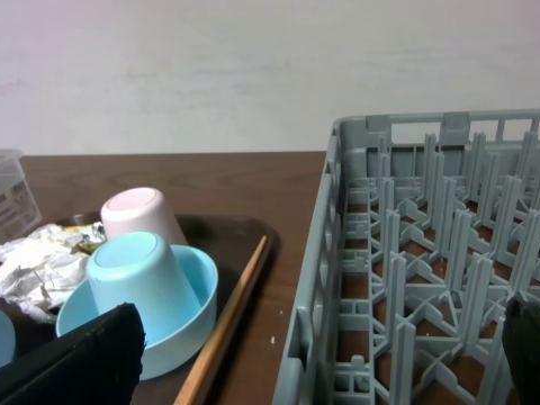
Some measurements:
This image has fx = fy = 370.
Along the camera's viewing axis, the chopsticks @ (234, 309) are 12 inches out.
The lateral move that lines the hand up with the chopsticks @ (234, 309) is 3 inches to the left.
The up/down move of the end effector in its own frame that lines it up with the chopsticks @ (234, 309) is 5 inches down.
